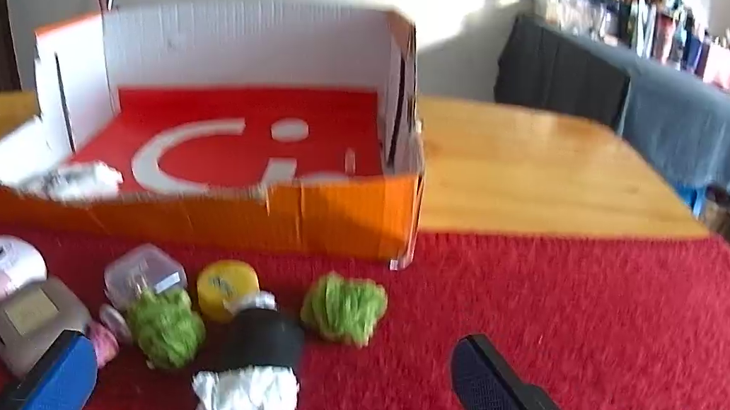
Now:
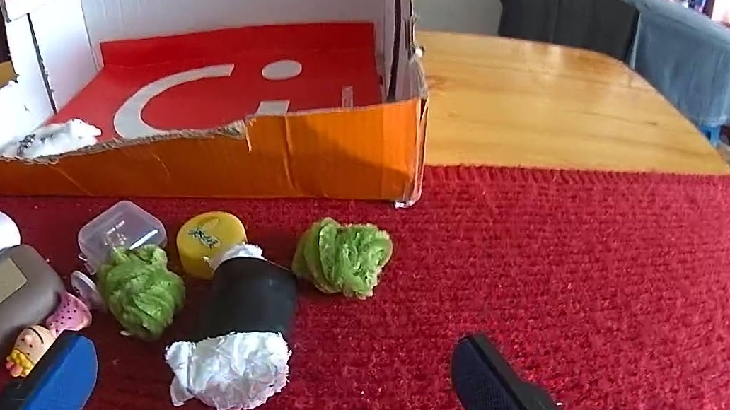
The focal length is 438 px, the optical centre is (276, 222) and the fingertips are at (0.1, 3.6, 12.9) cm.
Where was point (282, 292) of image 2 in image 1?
[292, 335]
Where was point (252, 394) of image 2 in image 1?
out of view
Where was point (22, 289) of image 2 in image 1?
[54, 318]
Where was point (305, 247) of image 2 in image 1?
[312, 298]
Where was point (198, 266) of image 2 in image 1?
[217, 310]
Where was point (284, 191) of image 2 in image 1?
[293, 246]
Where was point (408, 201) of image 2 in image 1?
[402, 262]
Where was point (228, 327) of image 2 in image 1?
[246, 361]
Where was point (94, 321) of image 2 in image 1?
[121, 352]
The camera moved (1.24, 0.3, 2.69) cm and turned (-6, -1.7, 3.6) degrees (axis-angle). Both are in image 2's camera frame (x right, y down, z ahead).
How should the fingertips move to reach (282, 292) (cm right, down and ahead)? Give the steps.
In image 1: (292, 335)
Lens distortion: small
Corrected for the turn = (292, 335) rotated by (6, 1.7, -3.6) degrees = (310, 286)
Disparity in x = 310 - 282 = 28 px
Pixels from centre = 310 - 276 = 34 px
Depth = (focal length * move right - pixels from centre * move ahead) / disparity = (438 * 1.24 - 34 * 2.69) / 28 = (543.12 - 91.46) / 28 = 451.66 / 28 = 16.1 cm
Right of the camera = (x - centre x) * depth / focal length = (282 - 276) * 16.1 / 438 = 0.2 cm
Down from the camera = (y - centre y) * depth / focal length = (292 - 222) * 16.1 / 438 = 2.6 cm
Offset = (right, down, depth) - fingertips = (0.2, 2.6, 16.1) - (0.1, 3.6, 12.9) = (0.1, -1.0, 3.2) cm
If I closed now, would that point be between the fingertips? no
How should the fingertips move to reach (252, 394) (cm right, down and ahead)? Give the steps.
In image 1: out of view, so can't triangulate
Depth by eye: about 13.2 cm
Right of the camera: about -0.8 cm
Down from the camera: about 5.5 cm
Offset = (right, down, depth) - fingertips = (-0.8, 5.5, 13.2) - (0.1, 3.6, 12.9) = (-0.9, 1.9, 0.3) cm
If I closed now, would that point be between the fingertips? no
